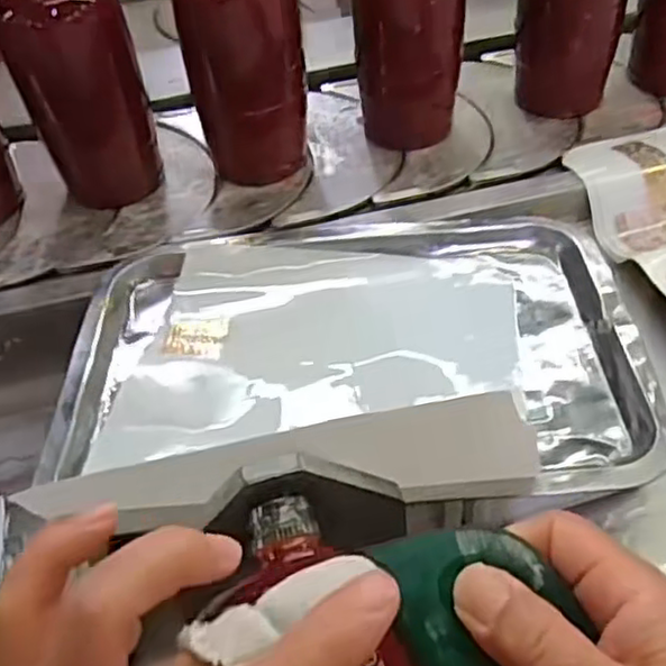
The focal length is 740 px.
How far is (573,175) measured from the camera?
1.764 feet

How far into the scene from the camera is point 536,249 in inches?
18.06

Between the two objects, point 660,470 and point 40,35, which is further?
point 40,35

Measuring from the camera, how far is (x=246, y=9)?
486mm

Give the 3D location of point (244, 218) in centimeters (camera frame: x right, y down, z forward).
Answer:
(-6.5, -8.4, 54.4)

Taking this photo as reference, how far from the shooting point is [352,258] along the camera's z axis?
47.3cm

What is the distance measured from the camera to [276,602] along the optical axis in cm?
21.2

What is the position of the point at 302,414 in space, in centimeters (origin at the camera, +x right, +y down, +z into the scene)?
(-1.6, 4.2, 39.2)

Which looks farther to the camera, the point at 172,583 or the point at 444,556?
the point at 444,556

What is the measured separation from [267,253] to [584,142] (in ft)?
0.909

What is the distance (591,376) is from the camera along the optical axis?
38.9 centimetres

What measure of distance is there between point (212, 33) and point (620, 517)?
388 millimetres

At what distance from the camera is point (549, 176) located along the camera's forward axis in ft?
1.788

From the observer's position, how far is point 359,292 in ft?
1.494

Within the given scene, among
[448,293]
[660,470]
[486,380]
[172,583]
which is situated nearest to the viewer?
[172,583]

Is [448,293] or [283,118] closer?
[448,293]

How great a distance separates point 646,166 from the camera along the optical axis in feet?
1.760

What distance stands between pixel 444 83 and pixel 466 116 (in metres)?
0.067

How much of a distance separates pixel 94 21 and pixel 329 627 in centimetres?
42.4

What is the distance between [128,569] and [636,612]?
14.8 centimetres

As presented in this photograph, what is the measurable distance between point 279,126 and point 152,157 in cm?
10.0

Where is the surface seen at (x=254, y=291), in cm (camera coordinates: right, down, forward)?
(-4.9, -2.6, 46.3)

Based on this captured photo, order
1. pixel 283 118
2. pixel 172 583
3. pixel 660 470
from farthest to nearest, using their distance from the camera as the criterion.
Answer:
pixel 283 118 > pixel 660 470 > pixel 172 583
